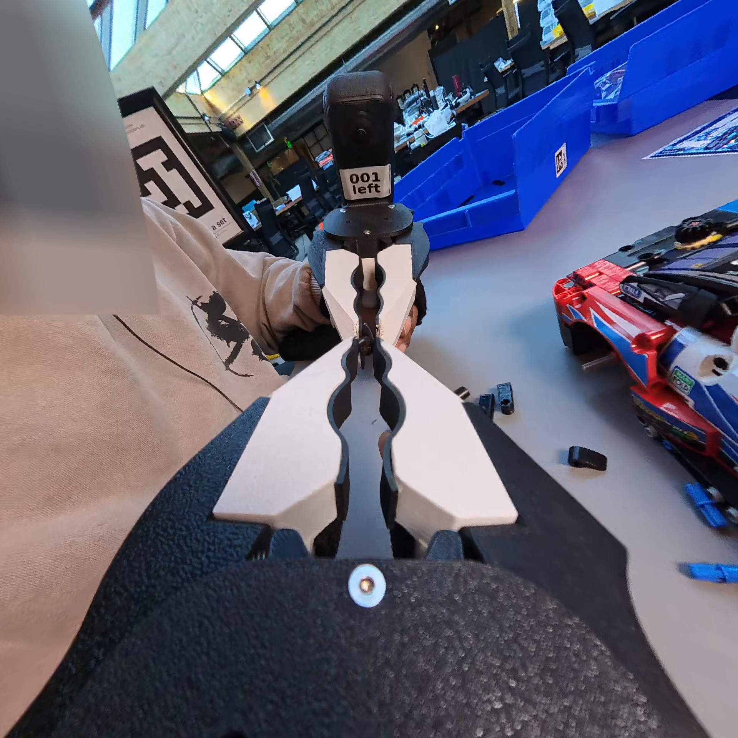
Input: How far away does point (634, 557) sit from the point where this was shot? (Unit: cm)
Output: 11.8
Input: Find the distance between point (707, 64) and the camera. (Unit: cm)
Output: 37.9
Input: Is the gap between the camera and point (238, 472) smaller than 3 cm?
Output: no
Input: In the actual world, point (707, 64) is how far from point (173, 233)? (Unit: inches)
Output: 26.8
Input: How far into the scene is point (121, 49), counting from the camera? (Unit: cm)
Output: 397.8
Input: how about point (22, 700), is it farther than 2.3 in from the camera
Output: yes
